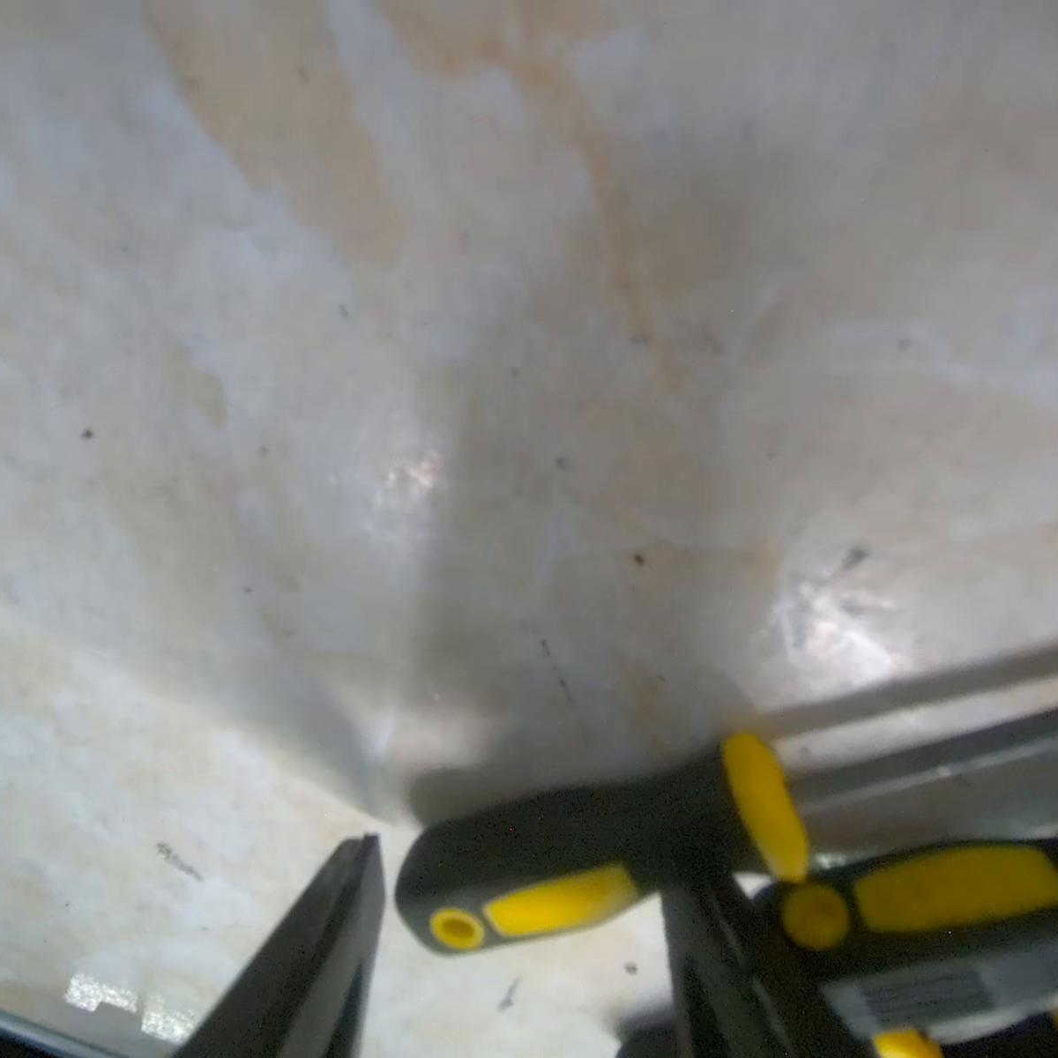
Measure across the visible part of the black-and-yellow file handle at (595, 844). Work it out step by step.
Actual size ≈ 5.9 cm
Edge pixels: (395, 888), (792, 802)
Apparent size = √((792 - 395)² + (888 - 802)²) = 406 px
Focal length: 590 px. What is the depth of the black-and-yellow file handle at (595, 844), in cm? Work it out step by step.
Distance from the camera = focal length · actual size / apparent size = 590 · 5.9 / 406 = 8.6 cm
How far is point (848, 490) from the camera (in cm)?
6.4
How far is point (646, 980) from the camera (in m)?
0.11
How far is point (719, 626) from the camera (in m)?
0.07
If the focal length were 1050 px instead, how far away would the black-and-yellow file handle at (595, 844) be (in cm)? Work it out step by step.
Distance from the camera = focal length · actual size / apparent size = 1050 · 5.9 / 406 = 15.3 cm
